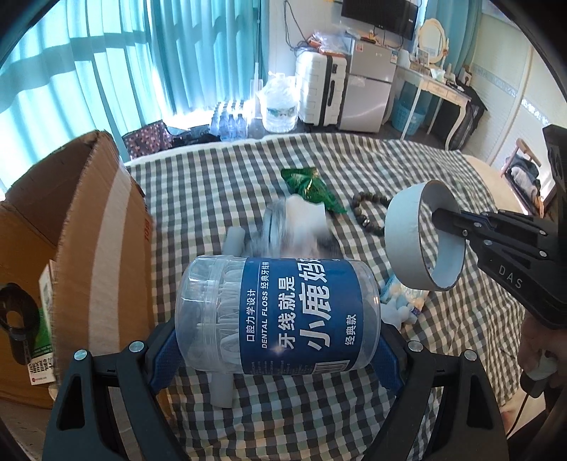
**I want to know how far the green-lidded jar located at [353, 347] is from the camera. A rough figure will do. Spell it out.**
green-lidded jar not found

**Depth of the dental floss jar located at [278, 316] from the viewer? A rough figure will do. Spell it out.**
three inches

